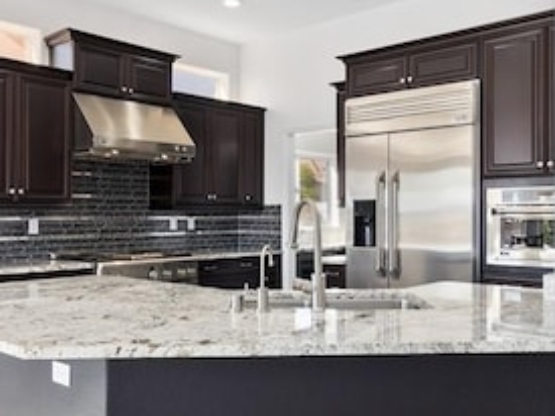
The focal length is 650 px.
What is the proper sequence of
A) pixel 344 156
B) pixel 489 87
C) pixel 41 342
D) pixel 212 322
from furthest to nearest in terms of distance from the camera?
pixel 344 156 → pixel 489 87 → pixel 212 322 → pixel 41 342

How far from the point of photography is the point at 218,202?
6014 mm

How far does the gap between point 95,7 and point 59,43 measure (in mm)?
689

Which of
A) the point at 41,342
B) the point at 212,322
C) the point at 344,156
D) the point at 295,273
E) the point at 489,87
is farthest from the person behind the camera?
the point at 295,273

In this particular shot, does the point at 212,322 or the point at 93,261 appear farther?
the point at 93,261

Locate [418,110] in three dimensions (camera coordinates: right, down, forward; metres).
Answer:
(1.02, -0.70, 4.60)

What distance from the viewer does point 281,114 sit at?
6.36 metres

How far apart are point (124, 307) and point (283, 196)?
4169 millimetres

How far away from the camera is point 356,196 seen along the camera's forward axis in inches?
193

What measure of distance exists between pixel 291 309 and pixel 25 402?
1.00 meters

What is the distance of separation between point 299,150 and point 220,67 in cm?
115

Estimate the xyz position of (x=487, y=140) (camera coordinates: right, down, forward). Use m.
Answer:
(1.41, -0.45, 4.25)

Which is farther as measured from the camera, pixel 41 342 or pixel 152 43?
pixel 152 43

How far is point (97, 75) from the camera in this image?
4985 mm

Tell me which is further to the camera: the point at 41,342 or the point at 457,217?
the point at 457,217

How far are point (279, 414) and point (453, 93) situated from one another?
3097 mm

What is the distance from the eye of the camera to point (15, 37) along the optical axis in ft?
16.7

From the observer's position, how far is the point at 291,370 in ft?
6.42

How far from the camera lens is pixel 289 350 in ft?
5.51

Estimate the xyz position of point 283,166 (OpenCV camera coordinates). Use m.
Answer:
(0.07, -0.41, 6.41)

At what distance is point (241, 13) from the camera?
5731 mm

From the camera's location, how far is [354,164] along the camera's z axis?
4953mm

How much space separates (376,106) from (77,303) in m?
3.04
